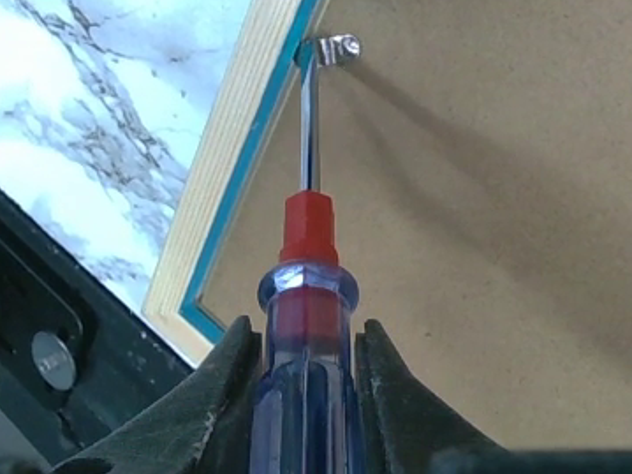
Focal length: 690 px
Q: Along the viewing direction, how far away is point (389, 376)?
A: 10.4cm
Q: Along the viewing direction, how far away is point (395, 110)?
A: 19.4cm
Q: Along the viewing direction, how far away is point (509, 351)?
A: 19.5cm
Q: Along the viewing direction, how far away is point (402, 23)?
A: 18.5cm
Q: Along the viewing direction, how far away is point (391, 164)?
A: 20.0cm
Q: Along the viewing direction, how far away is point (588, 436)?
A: 18.9cm
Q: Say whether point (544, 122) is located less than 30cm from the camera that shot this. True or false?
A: true
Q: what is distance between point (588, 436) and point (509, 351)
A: 3.2cm
